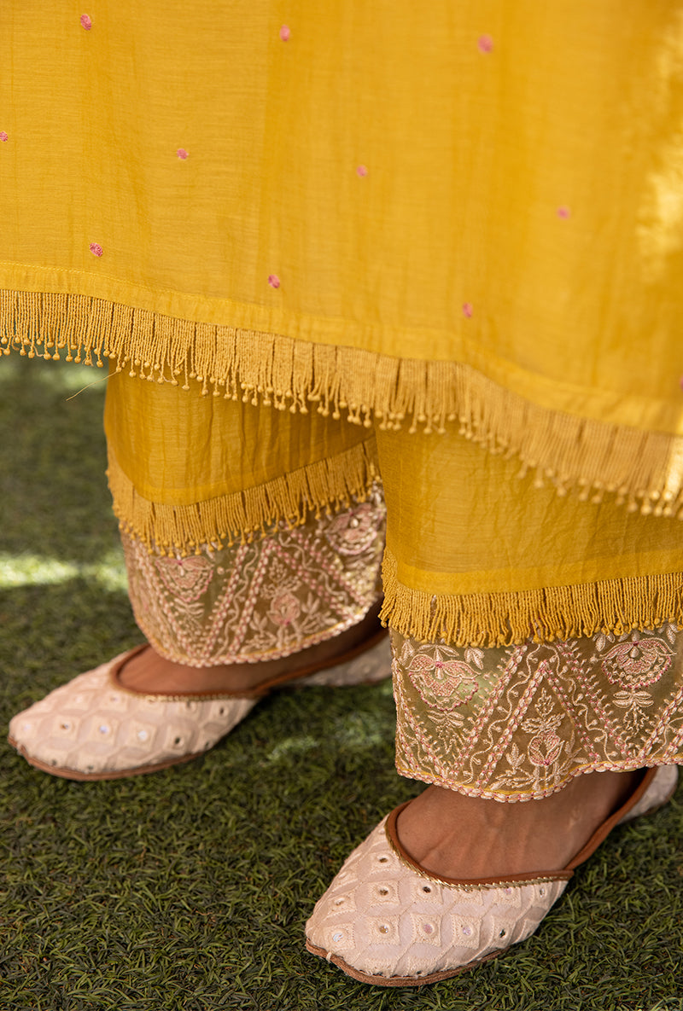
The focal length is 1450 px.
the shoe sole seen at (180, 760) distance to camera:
766 mm
